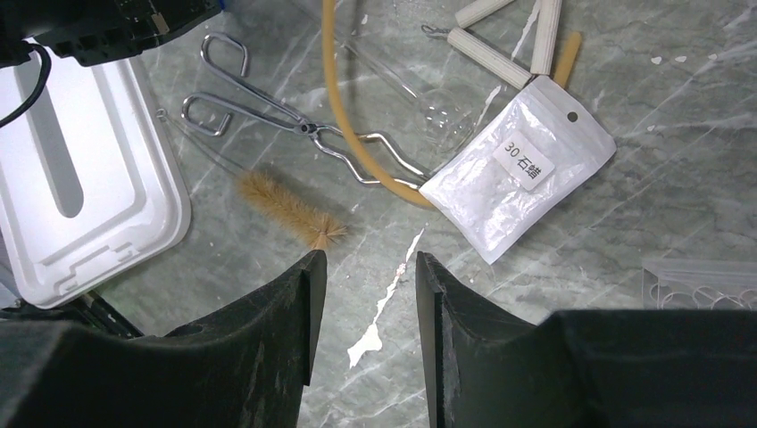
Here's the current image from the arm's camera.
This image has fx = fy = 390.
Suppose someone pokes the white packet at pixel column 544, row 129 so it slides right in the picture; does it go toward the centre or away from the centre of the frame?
Away from the centre
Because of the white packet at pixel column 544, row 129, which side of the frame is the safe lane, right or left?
Left
